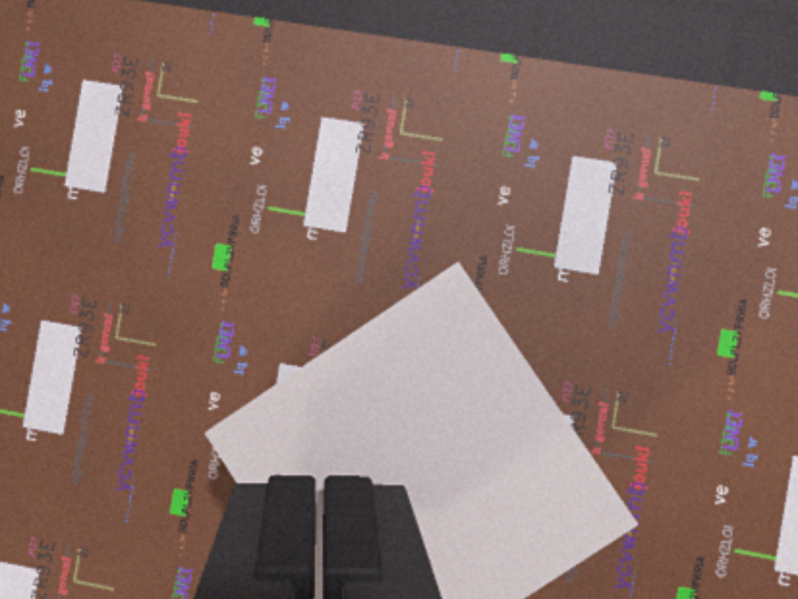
**Question:** Hey, is the hand aimed at the cube to within about 5 cm? (yes/no)
**Answer:** yes

**Question:** Hey, is the hand aimed at the book to within about 2 cm? (yes/no)
**Answer:** no

**Question:** Hey, is the hand aimed at pixel 470,78 to within about 4 cm? (yes/no)
**Answer:** no

